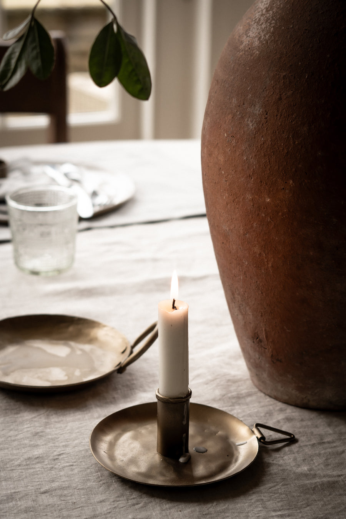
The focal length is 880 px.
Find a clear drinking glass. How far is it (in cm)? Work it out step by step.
Pixel: (43, 228)
Endpoints: (41, 185), (45, 274)
Size in pixels = √((45 - 41)² + (274 - 185)²) = 89 px
Actual size ≈ 10.7 cm
Depth = focal length × actual size / size in pixels = 880 × 10.7 / 89 = 105.8 cm
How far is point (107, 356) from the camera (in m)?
0.836
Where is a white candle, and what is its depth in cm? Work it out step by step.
Pixel: (173, 345)
Endpoints: (173, 272), (173, 397)
Size in pixels = 397 - 272 = 125 px
Actual size ≈ 9.3 cm
Depth = focal length × actual size / size in pixels = 880 × 9.3 / 125 = 65.5 cm
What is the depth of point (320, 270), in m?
0.709
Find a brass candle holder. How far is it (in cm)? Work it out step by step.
Pixel: (170, 439)
Endpoints: (90, 443), (292, 439)
Size in pixels = √((292 - 90)² + (443 - 439)²) = 202 px
Actual size ≈ 15.8 cm
Depth = focal length × actual size / size in pixels = 880 × 15.8 / 202 = 68.8 cm
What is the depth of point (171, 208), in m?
1.286
